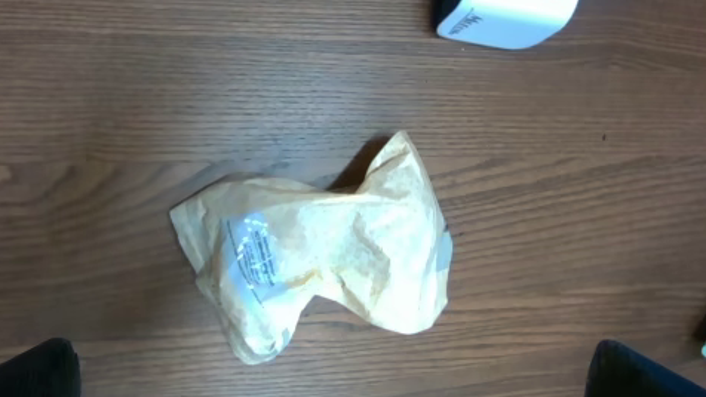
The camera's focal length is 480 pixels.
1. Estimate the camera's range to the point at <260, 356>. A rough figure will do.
34 cm
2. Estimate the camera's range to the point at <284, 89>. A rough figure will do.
36 cm
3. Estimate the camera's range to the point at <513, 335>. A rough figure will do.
43 cm
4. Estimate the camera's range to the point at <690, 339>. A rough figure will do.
49 cm
